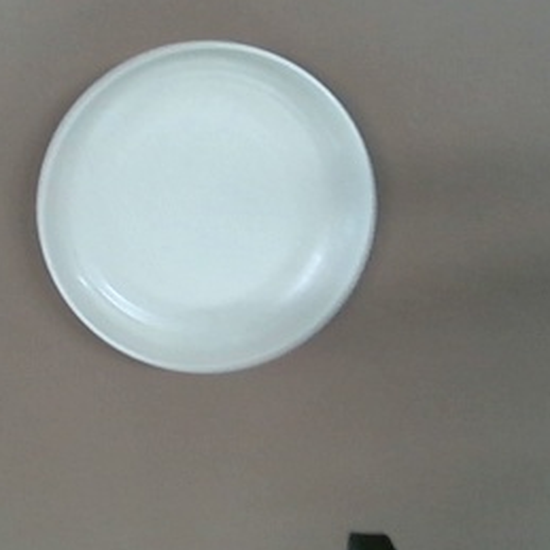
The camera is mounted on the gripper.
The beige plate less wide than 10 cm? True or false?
False
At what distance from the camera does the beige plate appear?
Approximately 50.1 cm
